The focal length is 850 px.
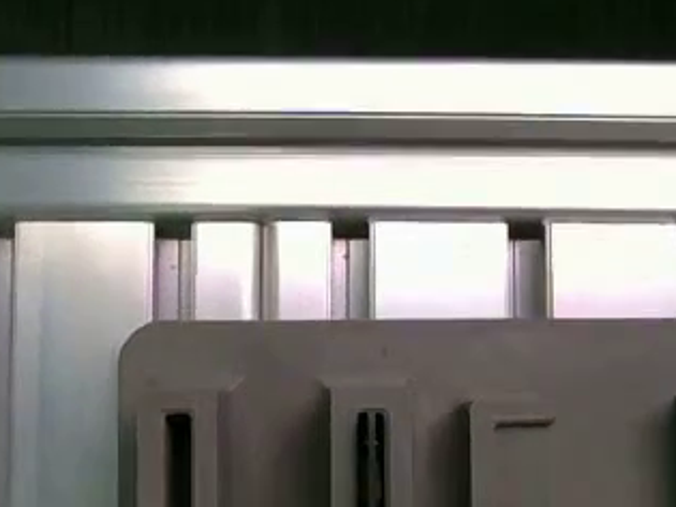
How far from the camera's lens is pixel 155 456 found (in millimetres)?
155

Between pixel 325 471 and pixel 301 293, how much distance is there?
0.130ft

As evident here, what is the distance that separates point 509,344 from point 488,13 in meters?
0.94

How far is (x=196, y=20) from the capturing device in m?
1.04

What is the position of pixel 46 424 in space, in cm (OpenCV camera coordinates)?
(-6.4, 3.7, 18.1)

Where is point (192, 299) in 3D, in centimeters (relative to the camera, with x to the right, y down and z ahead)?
(-3.3, 1.0, 18.9)

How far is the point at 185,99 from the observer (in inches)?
7.67

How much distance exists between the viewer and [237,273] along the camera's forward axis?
0.622ft

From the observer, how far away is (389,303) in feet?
0.62

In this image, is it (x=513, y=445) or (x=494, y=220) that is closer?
(x=513, y=445)

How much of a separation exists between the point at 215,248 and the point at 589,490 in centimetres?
9.7

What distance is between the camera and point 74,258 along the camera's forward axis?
0.19 meters

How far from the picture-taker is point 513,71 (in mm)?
199

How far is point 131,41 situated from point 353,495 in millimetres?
954

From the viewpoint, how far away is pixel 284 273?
0.19 m

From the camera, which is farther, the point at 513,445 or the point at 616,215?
the point at 616,215

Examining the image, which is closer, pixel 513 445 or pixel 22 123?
pixel 513 445

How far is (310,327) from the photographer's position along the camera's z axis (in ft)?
0.60

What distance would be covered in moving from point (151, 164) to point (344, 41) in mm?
885

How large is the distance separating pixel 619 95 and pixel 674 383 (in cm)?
6.6

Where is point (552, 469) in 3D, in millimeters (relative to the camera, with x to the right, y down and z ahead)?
(44, 44, 171)
